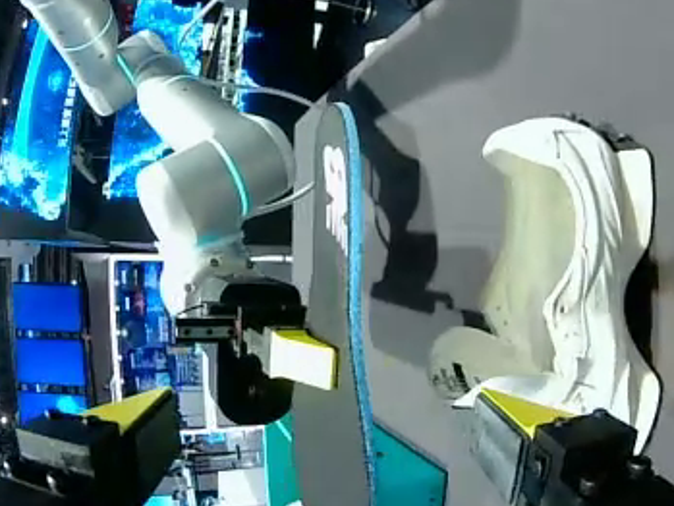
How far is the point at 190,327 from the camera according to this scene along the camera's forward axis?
0.823 feet

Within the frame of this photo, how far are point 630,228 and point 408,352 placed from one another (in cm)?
35.8

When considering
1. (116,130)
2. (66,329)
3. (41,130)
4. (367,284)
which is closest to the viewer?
(367,284)

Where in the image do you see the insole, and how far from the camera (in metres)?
(338, 454), 0.184 metres

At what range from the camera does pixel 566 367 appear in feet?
0.652

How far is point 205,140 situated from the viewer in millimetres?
435

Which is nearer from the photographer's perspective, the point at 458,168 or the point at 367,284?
the point at 458,168

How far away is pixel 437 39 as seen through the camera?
18.35 inches

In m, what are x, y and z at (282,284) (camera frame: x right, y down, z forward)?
(-0.041, 0.024, 0.310)

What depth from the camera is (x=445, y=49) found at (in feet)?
1.484

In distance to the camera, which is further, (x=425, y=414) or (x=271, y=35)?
(x=271, y=35)

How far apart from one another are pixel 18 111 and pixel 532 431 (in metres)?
2.747

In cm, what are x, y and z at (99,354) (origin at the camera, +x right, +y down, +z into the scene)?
(-356.1, 152.2, 526.3)

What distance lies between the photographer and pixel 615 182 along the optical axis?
0.215m

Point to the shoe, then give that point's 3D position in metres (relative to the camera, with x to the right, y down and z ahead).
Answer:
(570, 273), at (0.127, 0.011, 0.197)

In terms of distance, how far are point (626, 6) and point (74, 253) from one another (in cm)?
644.7

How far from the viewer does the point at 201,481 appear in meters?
5.236

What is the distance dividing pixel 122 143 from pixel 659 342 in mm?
2733

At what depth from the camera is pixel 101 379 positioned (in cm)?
528.8
